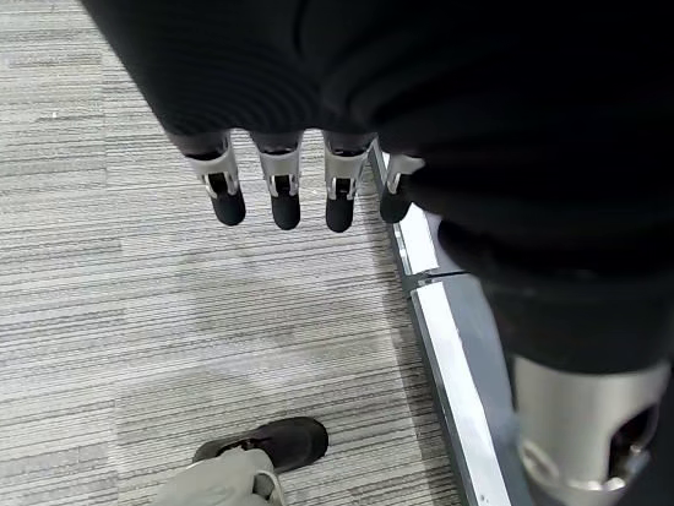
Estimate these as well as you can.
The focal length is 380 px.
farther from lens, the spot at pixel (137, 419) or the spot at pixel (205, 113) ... the spot at pixel (137, 419)
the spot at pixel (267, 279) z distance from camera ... 24 inches
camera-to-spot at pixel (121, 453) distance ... 19 inches
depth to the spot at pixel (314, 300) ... 24 inches
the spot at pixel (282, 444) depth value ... 20 inches
